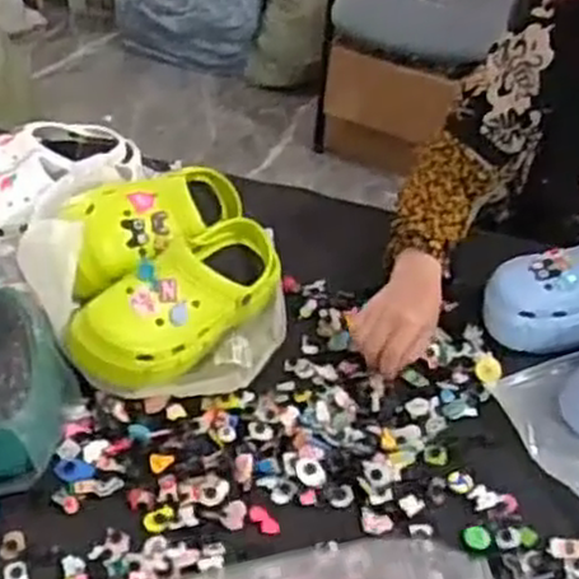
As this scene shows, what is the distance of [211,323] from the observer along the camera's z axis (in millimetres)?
957

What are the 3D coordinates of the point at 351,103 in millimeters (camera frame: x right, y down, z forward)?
(172, -511, 2387)

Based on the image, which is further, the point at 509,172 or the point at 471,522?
the point at 509,172

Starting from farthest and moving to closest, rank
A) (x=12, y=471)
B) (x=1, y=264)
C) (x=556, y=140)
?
(x=556, y=140), (x=1, y=264), (x=12, y=471)

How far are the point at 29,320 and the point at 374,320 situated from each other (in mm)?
362

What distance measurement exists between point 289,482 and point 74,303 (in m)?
0.292

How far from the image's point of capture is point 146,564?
0.813 m

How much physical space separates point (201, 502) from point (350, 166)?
1638 mm

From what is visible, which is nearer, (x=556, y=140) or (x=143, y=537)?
(x=143, y=537)

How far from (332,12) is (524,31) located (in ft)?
4.242

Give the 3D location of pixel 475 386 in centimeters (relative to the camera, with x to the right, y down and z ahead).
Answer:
(20.8, 10.8, 97.4)

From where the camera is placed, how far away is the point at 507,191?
1.247 meters

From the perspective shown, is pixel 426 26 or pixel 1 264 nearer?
pixel 1 264

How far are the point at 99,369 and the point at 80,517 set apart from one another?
14.6 cm

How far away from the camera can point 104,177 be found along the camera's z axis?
3.409 ft

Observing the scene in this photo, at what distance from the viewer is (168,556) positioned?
819 millimetres

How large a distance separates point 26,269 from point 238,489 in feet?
1.086

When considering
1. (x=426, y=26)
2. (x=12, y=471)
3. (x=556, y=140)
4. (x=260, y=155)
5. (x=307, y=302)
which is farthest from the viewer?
(x=260, y=155)

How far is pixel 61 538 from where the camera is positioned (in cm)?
83.5

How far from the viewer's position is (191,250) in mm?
984

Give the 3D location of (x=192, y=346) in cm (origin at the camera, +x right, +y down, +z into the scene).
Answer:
(-10.4, 6.2, 94.3)

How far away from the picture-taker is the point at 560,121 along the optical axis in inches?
45.80

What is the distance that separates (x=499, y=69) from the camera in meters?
1.121
